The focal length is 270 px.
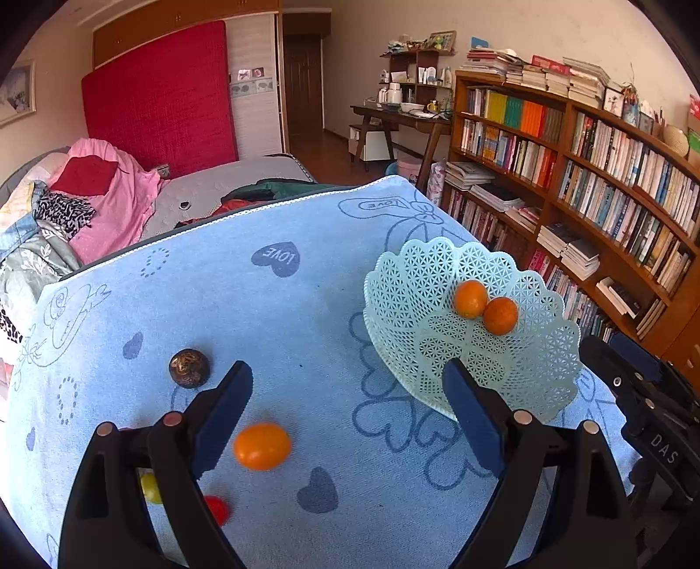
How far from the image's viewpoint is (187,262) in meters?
0.342

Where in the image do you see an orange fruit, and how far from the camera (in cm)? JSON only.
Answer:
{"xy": [262, 446], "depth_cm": 15.7}

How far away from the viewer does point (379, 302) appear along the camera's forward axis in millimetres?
235

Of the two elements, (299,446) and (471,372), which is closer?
(299,446)

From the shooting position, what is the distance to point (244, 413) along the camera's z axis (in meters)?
0.200

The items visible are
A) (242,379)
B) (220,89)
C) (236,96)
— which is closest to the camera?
(242,379)

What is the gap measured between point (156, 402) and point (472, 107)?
1.967 m

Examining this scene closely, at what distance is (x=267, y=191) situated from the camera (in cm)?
82.1

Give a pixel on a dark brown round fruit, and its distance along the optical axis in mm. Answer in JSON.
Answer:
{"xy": [188, 367], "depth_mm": 205}

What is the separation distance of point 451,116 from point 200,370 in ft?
6.561

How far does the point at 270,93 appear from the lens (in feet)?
8.173

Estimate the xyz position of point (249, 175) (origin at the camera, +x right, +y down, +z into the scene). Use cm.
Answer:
(-64.5, -74.8, 158.4)

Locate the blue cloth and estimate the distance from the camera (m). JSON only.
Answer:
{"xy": [271, 315], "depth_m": 0.276}

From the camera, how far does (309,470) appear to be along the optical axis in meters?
0.170

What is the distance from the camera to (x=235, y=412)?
9.2 centimetres

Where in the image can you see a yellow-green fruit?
[151, 487]

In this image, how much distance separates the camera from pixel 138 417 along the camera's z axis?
0.583 ft

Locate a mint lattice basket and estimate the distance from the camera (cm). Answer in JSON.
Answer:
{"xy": [538, 372], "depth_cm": 19.9}

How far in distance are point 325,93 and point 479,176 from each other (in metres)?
4.185

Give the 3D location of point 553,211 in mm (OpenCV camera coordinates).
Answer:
(1041, -395, 1028)

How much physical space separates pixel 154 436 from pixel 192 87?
123.33 inches

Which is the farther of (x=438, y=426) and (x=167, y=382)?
(x=167, y=382)

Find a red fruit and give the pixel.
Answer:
(217, 510)
